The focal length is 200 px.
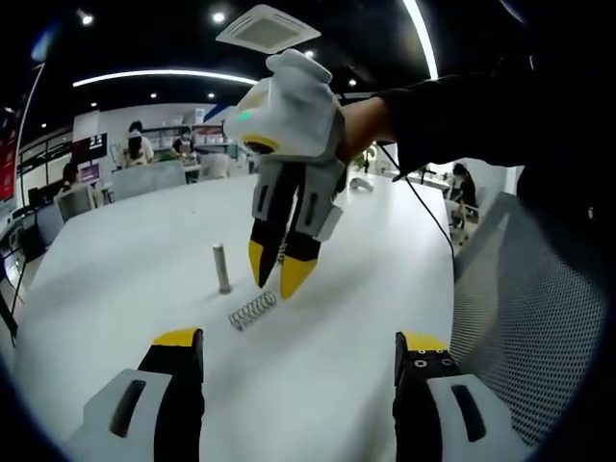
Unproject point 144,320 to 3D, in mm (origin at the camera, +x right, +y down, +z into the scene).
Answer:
(-165, 85, 151)

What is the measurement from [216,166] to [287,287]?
8.957ft

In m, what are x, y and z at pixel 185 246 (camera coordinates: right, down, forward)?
(-0.205, 0.013, 0.310)

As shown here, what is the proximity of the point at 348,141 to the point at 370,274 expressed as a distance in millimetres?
178

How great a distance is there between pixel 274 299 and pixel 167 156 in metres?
3.452

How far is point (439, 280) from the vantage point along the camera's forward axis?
9.88 inches

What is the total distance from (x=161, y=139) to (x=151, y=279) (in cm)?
485.2

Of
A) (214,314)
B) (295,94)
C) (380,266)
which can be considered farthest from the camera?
(380,266)

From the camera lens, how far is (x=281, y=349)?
0.152 metres

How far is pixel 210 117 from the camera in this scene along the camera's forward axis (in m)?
3.800

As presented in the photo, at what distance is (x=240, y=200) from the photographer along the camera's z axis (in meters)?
0.623

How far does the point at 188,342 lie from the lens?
8.1cm

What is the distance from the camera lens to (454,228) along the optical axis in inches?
113.39

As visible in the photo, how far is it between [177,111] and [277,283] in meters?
5.092

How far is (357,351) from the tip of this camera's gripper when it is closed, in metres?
0.067

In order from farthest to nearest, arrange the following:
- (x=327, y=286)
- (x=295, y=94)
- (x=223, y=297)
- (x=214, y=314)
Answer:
(x=327, y=286) > (x=223, y=297) > (x=214, y=314) > (x=295, y=94)

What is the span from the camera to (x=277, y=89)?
0.333ft

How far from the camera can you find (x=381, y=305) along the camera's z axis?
20.8 centimetres

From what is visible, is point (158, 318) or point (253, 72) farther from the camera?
point (253, 72)

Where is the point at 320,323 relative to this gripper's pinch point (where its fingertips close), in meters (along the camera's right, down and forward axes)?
(0.012, 0.022, 0.067)

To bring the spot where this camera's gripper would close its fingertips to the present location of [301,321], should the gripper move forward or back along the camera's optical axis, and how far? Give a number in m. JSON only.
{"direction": "forward", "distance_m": 0.068}

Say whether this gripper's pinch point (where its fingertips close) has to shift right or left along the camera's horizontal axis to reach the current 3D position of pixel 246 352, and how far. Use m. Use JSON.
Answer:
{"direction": "left", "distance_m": 0.051}

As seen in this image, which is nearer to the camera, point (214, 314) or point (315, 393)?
point (315, 393)

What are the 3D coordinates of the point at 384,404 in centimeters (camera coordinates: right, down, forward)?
(5.8, 11.8, 10.1)

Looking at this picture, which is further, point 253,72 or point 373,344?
point 253,72

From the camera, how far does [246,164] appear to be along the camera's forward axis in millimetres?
3141

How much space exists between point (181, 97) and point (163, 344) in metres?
5.186
